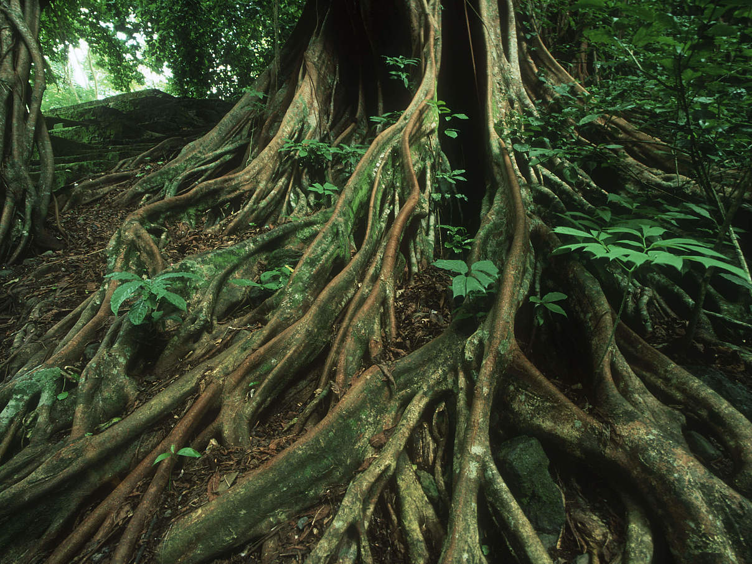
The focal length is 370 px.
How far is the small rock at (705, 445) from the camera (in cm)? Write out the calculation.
Opposite edges: (684, 432), (718, 459)
True size ≈ 19.2 cm
Size in pixels = √((718 - 684)² + (459 - 432)²) = 43 px
Depth = focal length · true size / size in pixels = 370 · 19.2 / 43 = 165.2 cm
